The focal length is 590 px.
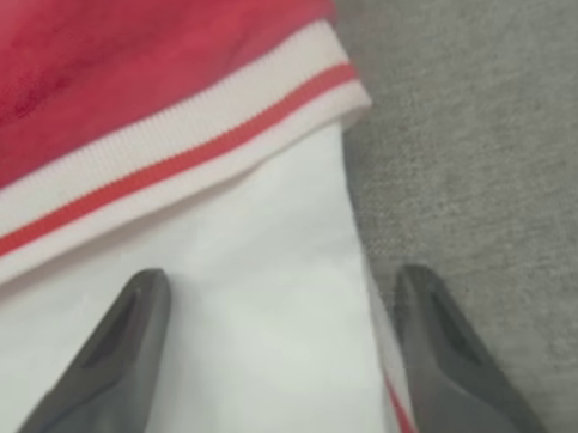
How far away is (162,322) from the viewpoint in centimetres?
9.3

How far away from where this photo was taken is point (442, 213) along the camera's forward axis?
0.299 ft

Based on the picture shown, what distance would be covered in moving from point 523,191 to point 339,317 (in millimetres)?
33

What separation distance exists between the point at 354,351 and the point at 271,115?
3.9 centimetres

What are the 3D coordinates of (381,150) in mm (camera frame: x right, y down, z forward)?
(15, -11, 100)

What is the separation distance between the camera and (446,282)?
0.286ft

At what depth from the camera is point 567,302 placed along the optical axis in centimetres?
8.0

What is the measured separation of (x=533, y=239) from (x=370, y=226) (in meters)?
0.023

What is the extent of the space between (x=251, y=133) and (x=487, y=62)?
4.2 centimetres

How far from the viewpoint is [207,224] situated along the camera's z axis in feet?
0.317

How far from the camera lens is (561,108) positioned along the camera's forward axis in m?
0.092

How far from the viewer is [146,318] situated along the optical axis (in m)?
0.089

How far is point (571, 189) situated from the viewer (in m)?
0.086

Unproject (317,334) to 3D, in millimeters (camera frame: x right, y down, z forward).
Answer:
(4, 17, 87)

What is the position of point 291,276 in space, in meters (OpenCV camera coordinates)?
(0.000, 0.009, 0.090)

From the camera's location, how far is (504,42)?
10.0 centimetres
